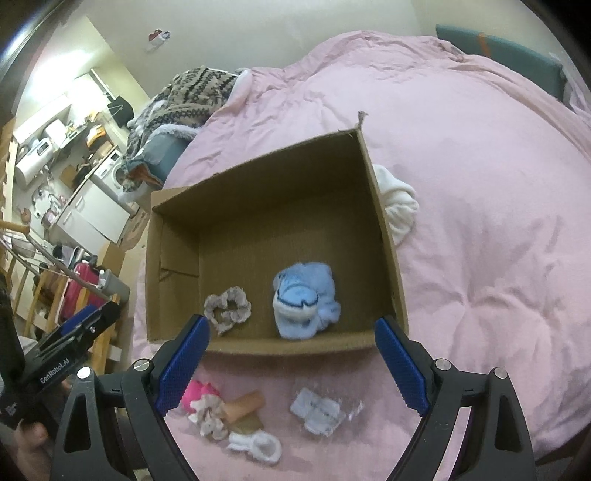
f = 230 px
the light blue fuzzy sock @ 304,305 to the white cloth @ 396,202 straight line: 0.17 m
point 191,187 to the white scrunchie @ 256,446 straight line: 0.29 m
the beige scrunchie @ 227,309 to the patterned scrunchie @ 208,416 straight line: 0.15 m
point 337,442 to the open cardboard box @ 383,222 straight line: 0.21 m
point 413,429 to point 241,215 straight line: 0.34 m
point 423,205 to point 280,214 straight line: 0.20 m
